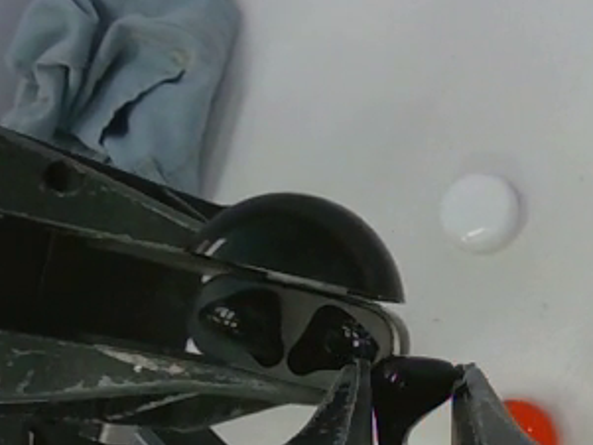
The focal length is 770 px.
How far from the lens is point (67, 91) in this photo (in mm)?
647

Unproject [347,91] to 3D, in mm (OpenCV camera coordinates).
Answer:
(38, -94, 565)

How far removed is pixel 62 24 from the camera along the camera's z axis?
0.645 metres

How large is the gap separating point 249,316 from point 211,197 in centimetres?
44.0

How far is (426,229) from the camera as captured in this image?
19.21 inches

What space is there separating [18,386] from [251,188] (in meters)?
0.405

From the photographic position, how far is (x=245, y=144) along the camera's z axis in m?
0.601

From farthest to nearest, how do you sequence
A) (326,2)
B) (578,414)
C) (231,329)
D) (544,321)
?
(326,2)
(544,321)
(578,414)
(231,329)

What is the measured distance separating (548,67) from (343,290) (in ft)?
1.247

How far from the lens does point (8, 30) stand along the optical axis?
2.342 ft

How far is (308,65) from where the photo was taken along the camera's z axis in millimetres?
595

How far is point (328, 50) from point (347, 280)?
0.462 metres

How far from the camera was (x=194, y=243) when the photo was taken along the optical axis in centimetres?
17.5

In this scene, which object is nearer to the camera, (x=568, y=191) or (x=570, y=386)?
(x=570, y=386)

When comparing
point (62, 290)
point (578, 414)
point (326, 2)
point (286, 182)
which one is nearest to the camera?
point (62, 290)

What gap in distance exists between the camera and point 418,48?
544mm

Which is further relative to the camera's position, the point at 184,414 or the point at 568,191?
the point at 568,191

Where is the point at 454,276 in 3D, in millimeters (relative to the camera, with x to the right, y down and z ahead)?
(97, 33, 465)

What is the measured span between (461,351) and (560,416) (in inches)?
2.81

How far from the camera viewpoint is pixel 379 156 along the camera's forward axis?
0.529 metres

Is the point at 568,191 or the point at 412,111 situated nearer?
the point at 568,191

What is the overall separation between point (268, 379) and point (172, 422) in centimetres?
6.3

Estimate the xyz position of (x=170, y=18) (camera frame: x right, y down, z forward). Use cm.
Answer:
(-9.2, -15.3, 62.2)
